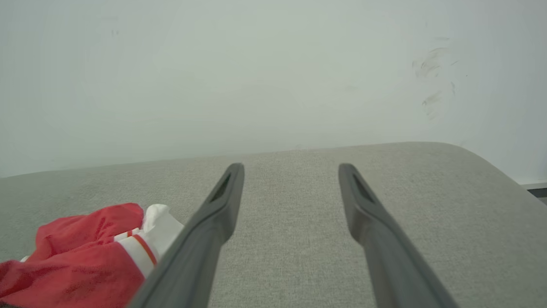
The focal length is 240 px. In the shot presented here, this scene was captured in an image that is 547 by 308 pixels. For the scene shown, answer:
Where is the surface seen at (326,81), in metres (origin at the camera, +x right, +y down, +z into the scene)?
(0.130, -0.178, 0.582)

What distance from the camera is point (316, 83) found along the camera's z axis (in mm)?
586

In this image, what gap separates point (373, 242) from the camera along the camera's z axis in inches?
2.77

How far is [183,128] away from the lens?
66.9 centimetres

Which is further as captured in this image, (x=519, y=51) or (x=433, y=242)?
(x=519, y=51)

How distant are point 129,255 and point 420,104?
0.67 meters

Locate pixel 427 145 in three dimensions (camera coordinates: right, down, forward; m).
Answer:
(0.301, -0.017, 0.446)

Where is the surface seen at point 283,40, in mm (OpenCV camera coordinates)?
(24, -261, 546)

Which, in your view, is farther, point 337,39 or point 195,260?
point 337,39

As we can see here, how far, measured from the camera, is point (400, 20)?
0.51 m

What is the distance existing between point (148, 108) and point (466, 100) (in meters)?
0.83

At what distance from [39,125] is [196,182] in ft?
2.13

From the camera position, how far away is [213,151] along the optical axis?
69.7 cm

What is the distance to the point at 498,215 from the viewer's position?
0.26m

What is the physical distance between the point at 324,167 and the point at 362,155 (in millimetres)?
83

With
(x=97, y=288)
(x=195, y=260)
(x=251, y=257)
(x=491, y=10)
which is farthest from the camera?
(x=491, y=10)

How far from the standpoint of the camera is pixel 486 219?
25.9 centimetres

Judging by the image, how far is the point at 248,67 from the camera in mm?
580

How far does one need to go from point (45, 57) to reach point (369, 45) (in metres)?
0.80

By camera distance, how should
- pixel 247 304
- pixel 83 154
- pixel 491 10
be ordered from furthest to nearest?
pixel 83 154
pixel 491 10
pixel 247 304

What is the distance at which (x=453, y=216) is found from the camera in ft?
0.88

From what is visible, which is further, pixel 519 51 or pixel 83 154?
pixel 83 154

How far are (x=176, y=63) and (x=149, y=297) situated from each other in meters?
0.62
